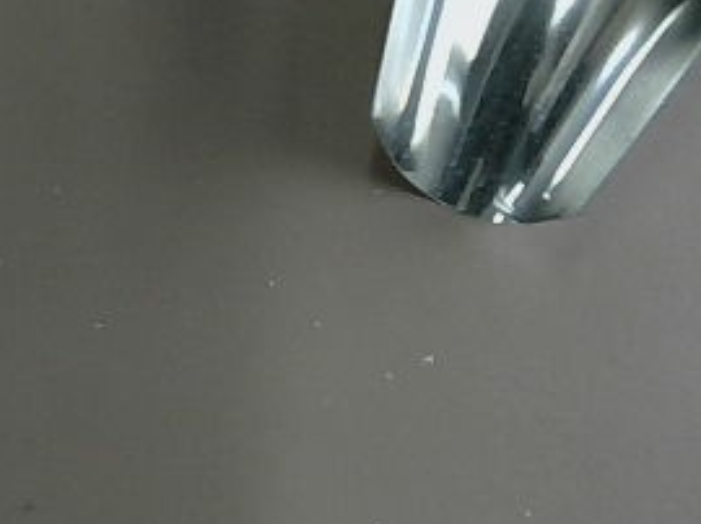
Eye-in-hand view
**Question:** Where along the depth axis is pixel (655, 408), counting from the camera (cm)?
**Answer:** 36.7 cm

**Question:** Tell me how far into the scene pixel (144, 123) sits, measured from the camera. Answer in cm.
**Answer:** 37.1 cm

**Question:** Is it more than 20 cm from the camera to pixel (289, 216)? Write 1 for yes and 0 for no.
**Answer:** 1

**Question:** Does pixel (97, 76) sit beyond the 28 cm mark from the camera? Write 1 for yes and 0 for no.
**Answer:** 1

